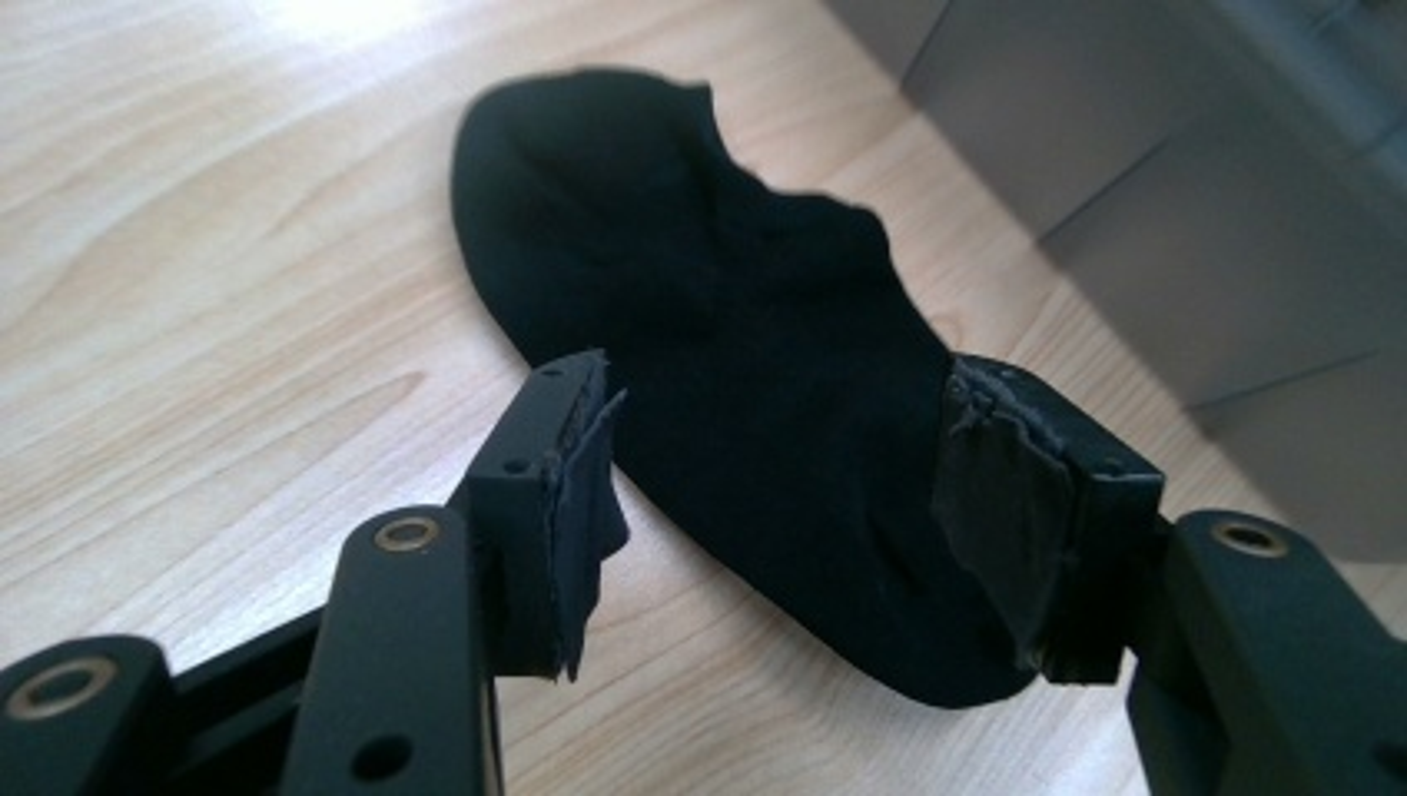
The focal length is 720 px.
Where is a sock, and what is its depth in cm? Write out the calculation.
Position in the image: (642, 257)
Endpoints: (641, 489), (891, 270)
Apparent size = sqrt((891 - 641)^2 + (489 - 270)^2) = 332 px
True size: about 8.0 cm
Depth = focal length * true size / apparent size = 720 * 8.0 / 332 = 17.3 cm
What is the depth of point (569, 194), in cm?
16.9
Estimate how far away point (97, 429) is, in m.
0.142
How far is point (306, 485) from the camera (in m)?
0.146
